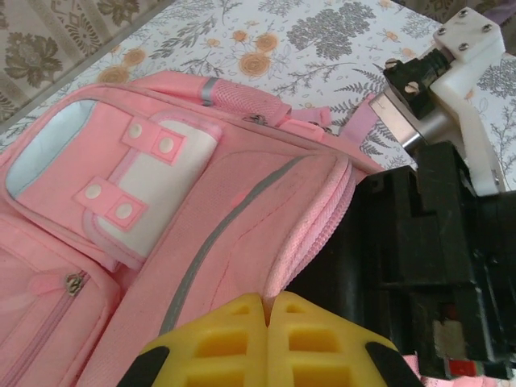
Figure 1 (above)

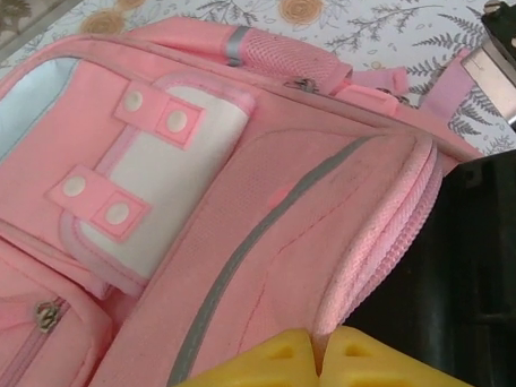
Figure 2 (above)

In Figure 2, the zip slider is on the left.
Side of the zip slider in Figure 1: left.
